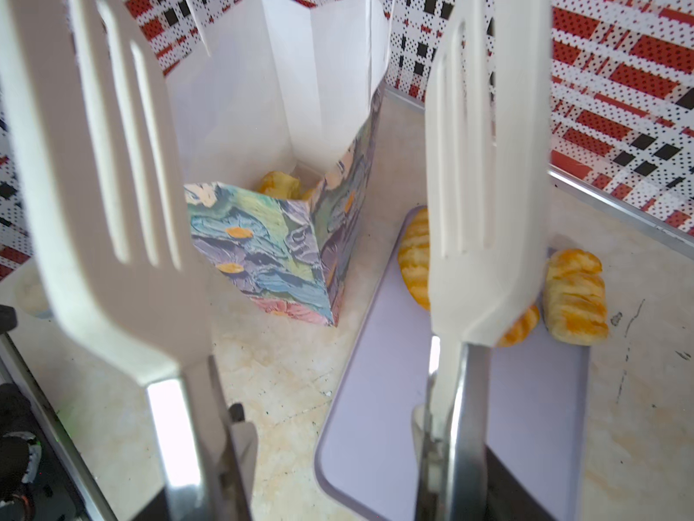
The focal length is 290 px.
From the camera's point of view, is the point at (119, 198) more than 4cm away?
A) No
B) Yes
B
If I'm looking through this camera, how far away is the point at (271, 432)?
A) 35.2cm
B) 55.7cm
A
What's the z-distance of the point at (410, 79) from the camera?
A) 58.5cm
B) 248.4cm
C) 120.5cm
A
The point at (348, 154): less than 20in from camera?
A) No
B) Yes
B
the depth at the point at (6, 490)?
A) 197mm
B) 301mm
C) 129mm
B
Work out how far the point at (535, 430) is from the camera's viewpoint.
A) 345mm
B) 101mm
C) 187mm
A
